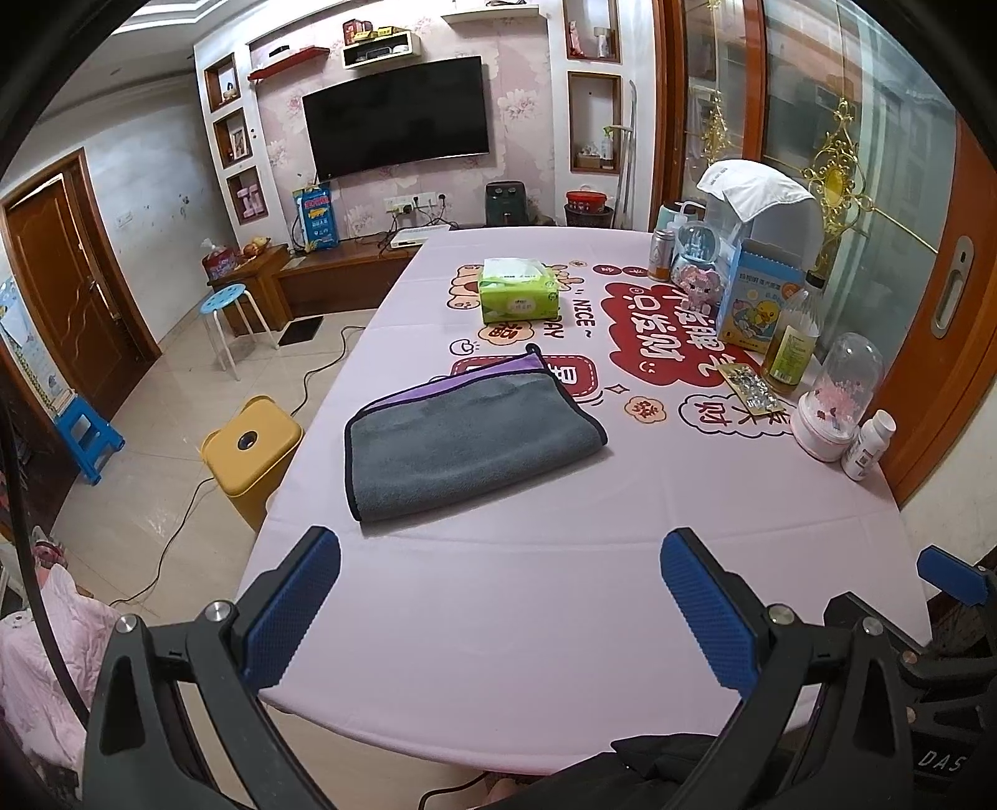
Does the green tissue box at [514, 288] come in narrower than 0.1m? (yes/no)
No.
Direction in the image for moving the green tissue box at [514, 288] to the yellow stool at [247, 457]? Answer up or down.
Down.
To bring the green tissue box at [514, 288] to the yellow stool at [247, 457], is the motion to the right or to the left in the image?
Left.
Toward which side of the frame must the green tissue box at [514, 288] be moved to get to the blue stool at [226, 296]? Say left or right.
Left.
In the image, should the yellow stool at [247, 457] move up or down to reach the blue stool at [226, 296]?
Up.
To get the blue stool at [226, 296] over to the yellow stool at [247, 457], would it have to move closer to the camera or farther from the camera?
Closer.
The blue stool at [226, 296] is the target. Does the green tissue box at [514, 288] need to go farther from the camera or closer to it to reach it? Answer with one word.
Farther.
